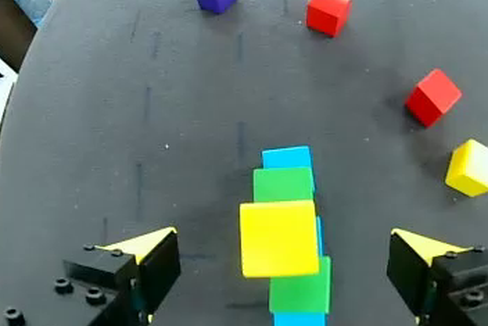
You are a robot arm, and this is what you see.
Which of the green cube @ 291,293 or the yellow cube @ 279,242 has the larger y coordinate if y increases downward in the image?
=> the green cube
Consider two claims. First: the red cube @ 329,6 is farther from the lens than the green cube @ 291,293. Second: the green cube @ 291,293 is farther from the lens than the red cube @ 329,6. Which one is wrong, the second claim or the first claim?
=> the second claim
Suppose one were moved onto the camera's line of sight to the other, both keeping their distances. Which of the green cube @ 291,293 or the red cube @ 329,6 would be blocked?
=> the red cube
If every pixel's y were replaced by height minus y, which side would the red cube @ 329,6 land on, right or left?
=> right
